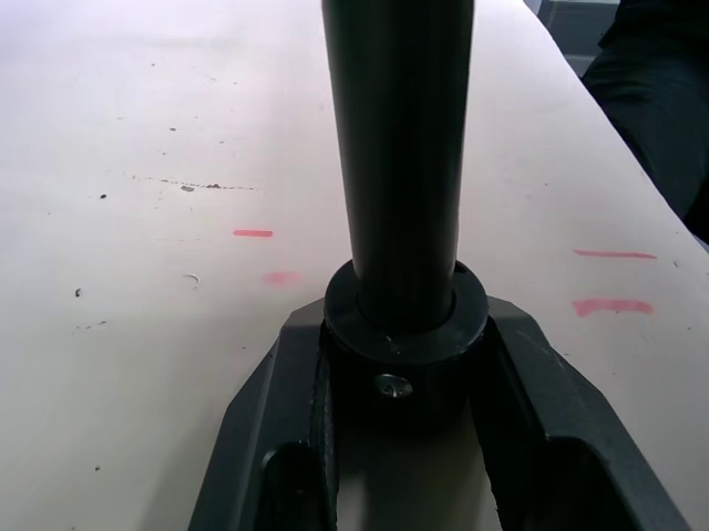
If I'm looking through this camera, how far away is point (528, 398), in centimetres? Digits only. 6.1
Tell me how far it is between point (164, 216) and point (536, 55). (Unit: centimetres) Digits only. 21.4
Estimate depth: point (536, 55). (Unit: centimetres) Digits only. 23.9
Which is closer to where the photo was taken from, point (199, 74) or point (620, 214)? point (620, 214)
